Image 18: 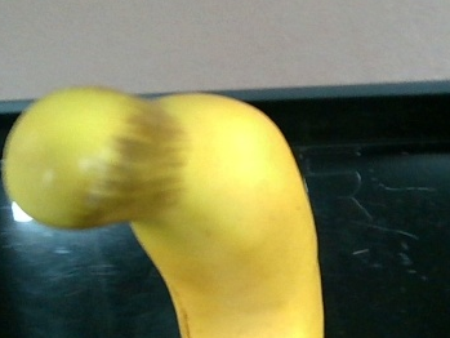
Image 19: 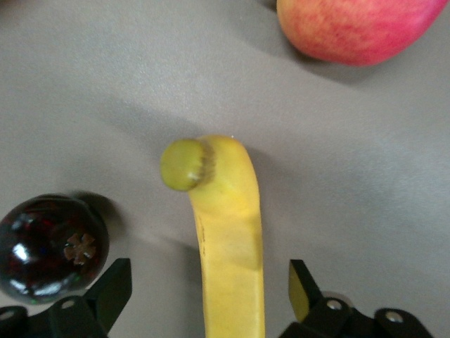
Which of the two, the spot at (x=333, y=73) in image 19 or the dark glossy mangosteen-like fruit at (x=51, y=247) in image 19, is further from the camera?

Farther: the spot at (x=333, y=73) in image 19

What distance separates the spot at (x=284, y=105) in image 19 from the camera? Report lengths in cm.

It's 17.3 centimeters away.

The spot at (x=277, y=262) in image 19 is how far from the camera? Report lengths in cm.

That's 19.2 centimeters.

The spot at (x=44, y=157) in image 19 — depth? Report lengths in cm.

The depth is 18.4 centimeters.

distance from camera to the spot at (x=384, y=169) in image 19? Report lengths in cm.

It's about 17.8 centimeters away.

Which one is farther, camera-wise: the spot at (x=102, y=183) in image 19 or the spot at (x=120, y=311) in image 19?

Farther: the spot at (x=102, y=183) in image 19

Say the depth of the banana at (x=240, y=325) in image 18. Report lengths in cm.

Roughly 11.3 centimeters from the viewpoint.

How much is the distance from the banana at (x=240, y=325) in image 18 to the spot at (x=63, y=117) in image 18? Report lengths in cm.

They're about 6.6 centimeters apart.

